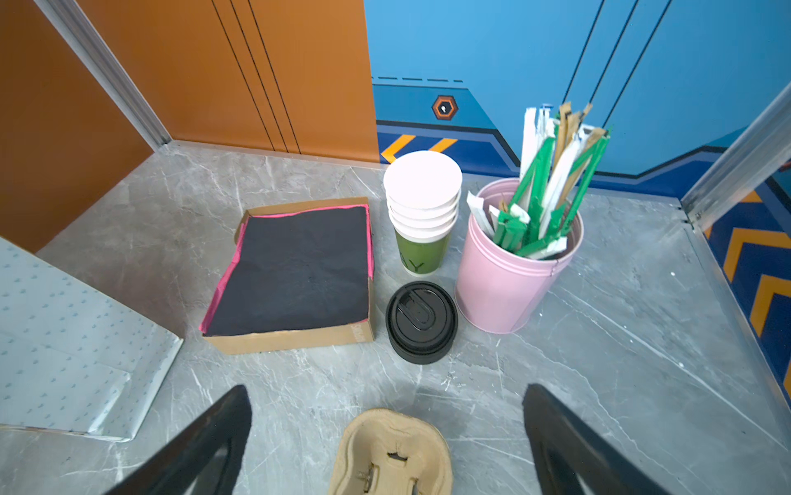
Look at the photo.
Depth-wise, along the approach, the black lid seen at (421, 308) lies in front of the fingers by 20.8 cm.
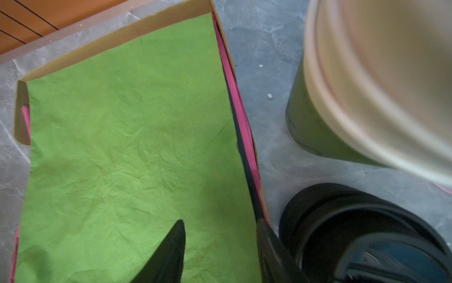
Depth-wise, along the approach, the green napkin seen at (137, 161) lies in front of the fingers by 5.0 cm.
